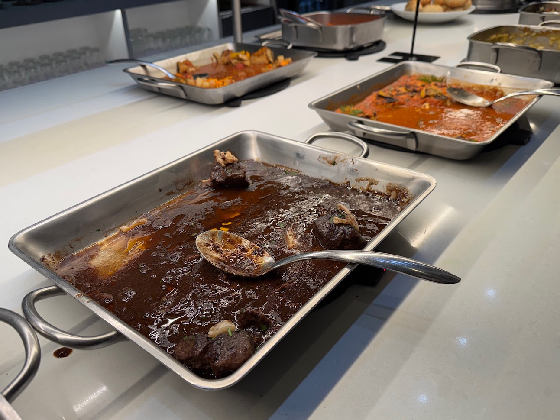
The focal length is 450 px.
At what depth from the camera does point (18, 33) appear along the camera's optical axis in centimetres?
263

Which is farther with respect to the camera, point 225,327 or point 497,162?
point 497,162

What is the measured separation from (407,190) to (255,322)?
40 centimetres

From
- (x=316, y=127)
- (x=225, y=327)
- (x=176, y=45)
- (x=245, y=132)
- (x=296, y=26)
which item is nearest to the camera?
(x=225, y=327)

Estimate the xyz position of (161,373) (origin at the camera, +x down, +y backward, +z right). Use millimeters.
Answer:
(210, -571, -153)

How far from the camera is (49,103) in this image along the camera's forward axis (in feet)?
5.00

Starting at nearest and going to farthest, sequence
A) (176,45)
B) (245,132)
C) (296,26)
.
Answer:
(245,132) < (296,26) < (176,45)

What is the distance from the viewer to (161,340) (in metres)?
0.56

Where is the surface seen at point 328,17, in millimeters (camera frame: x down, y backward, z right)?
(-941, -2173, 234)

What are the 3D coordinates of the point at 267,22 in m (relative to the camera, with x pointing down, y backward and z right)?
(-1.65, -3.90, -0.12)

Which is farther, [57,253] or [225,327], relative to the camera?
[57,253]

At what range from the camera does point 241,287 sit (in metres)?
0.64

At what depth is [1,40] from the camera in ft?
8.48

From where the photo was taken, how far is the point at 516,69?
5.00 feet

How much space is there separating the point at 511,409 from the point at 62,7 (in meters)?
2.87

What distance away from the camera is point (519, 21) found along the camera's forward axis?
2146 millimetres

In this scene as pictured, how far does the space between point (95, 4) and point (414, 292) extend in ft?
9.09

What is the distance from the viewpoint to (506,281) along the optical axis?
28.2 inches

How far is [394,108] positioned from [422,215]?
0.47m

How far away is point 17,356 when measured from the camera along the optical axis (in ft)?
1.96

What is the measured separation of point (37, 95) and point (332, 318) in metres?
1.48

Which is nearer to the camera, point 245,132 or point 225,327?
point 225,327

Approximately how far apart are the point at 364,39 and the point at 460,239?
4.47ft
